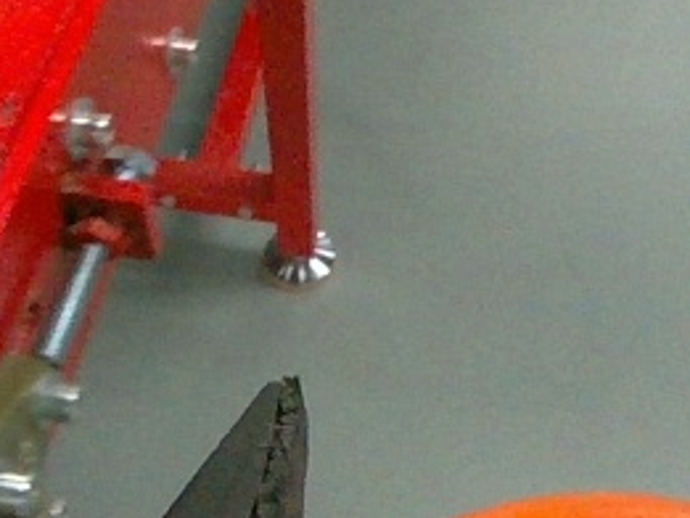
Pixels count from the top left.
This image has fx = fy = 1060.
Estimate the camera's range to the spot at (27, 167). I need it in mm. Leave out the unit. 276
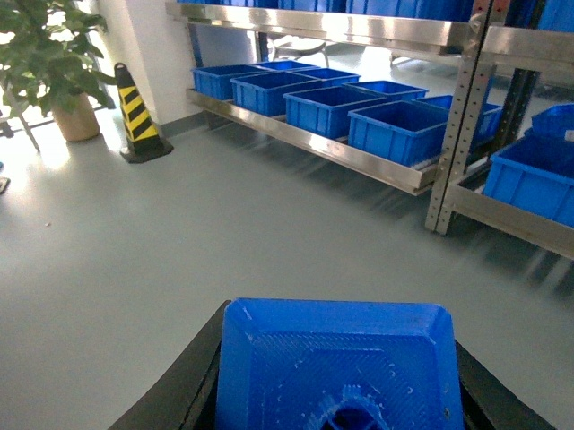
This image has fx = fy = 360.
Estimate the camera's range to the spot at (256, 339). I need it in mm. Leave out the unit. 66
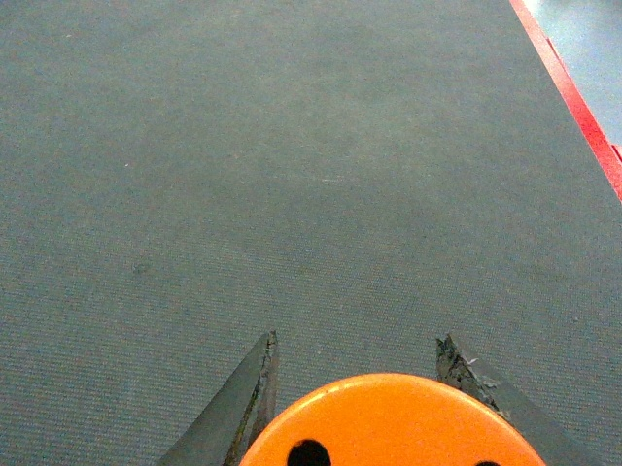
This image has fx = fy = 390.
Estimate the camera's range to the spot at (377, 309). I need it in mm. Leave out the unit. 264
